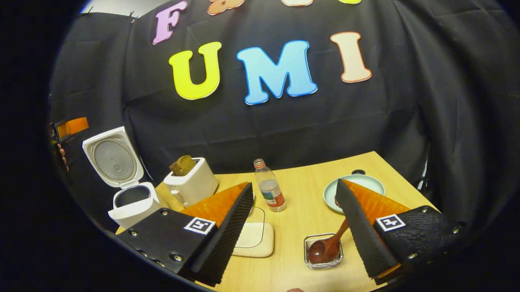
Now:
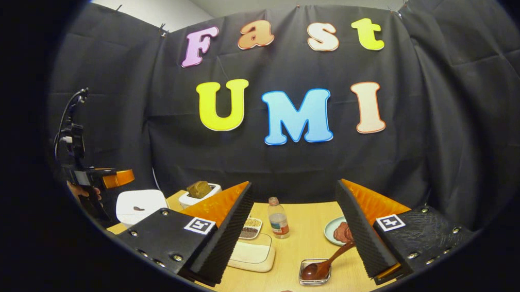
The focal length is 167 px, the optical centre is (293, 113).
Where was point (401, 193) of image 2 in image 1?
[399, 148]
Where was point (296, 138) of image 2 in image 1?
[278, 94]
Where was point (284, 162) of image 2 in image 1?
[269, 123]
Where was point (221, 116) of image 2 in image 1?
[197, 82]
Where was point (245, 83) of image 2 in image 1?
[218, 45]
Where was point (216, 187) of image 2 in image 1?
[200, 160]
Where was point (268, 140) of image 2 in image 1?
[248, 100]
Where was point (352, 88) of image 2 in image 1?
[332, 38]
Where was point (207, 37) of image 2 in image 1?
[176, 12]
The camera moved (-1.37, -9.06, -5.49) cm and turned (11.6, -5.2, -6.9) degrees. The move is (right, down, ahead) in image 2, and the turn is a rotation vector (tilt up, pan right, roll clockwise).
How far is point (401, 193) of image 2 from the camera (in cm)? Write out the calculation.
Same point in image 1: (399, 148)
Lens distortion: too large to triangulate
Depth: about 72.1 cm
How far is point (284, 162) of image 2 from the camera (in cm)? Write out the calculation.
Same point in image 1: (269, 123)
Lens distortion: too large to triangulate
Depth: about 86.1 cm
